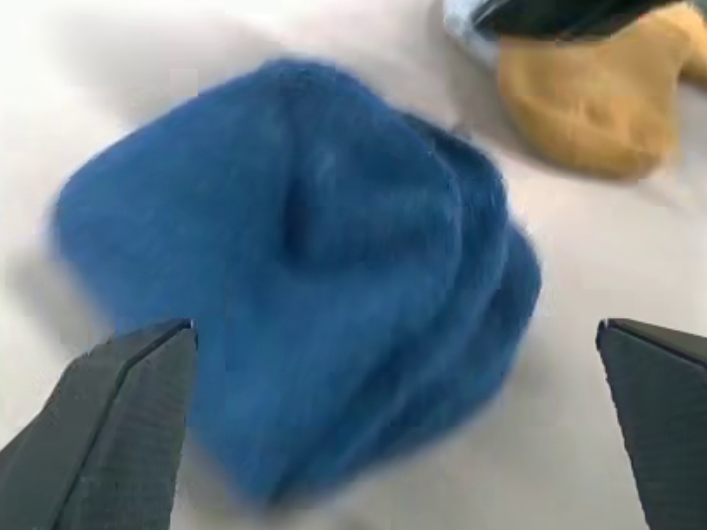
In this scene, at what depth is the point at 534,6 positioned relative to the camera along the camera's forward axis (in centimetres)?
13.5

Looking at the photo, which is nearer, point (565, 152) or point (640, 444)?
point (640, 444)

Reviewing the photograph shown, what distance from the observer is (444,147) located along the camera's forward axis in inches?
6.42

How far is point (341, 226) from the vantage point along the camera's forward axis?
0.466 feet

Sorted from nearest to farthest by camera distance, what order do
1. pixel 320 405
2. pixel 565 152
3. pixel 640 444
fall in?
pixel 640 444
pixel 320 405
pixel 565 152

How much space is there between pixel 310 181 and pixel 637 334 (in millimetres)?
74

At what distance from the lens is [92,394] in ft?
0.235

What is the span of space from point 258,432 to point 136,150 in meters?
0.069

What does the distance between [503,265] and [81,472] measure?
4.32 inches

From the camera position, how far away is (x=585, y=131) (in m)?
0.231

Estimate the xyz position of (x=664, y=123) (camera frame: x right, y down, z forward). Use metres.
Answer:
(0.110, -0.050, 0.245)

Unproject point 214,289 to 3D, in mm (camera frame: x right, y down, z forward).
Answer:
(-28, 5, 138)

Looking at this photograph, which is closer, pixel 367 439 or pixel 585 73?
pixel 367 439

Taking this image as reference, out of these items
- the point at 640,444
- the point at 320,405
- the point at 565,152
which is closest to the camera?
the point at 640,444

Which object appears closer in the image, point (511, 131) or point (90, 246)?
point (90, 246)

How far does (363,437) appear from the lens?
0.431 ft

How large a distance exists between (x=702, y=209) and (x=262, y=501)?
0.183 meters

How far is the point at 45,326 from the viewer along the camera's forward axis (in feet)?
0.485

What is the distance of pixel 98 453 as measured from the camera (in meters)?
0.065

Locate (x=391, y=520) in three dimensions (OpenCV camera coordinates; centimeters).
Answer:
(0.8, 5.1, 13.4)

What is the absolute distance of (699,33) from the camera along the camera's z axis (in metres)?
0.300

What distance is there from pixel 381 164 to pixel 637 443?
7.8cm
